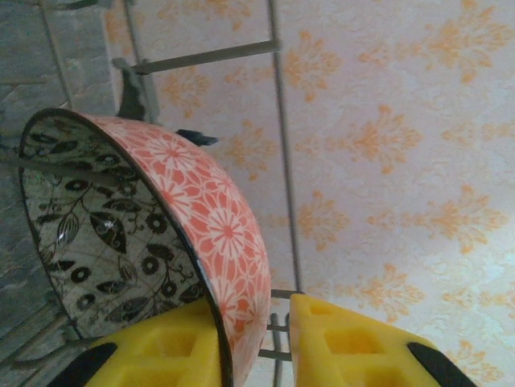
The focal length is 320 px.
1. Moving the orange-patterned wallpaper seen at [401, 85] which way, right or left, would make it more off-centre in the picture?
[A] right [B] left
[A]
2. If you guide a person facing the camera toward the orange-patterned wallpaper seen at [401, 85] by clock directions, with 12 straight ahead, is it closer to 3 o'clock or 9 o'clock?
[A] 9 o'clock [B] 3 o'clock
[A]
